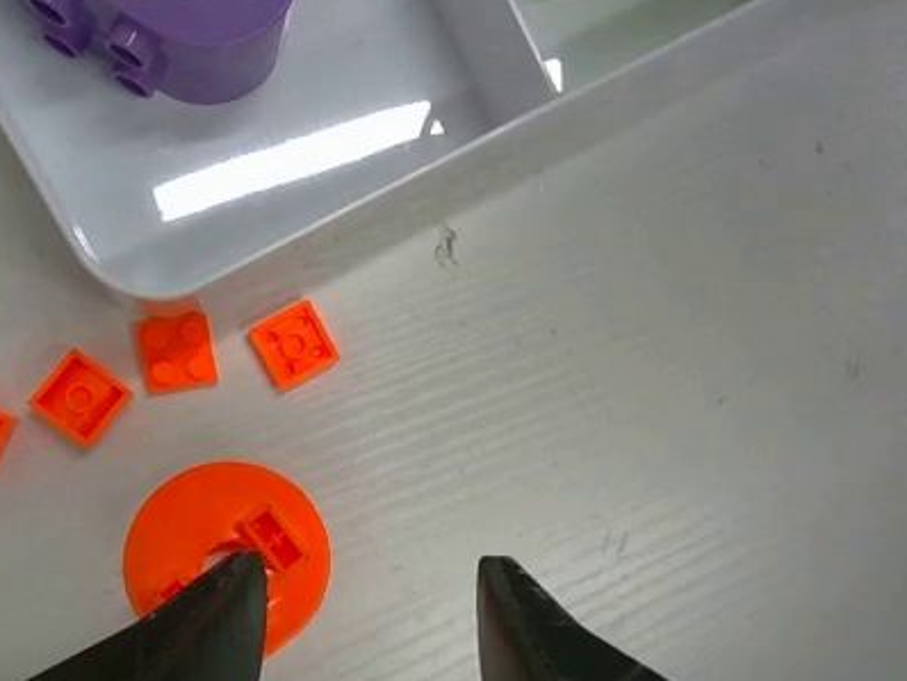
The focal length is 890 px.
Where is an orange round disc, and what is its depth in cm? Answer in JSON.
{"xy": [222, 509], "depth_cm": 20.3}
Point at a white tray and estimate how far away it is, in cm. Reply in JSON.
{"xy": [436, 30], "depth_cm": 21.1}
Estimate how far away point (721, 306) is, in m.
0.236
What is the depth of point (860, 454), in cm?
24.9
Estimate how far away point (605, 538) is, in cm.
23.1
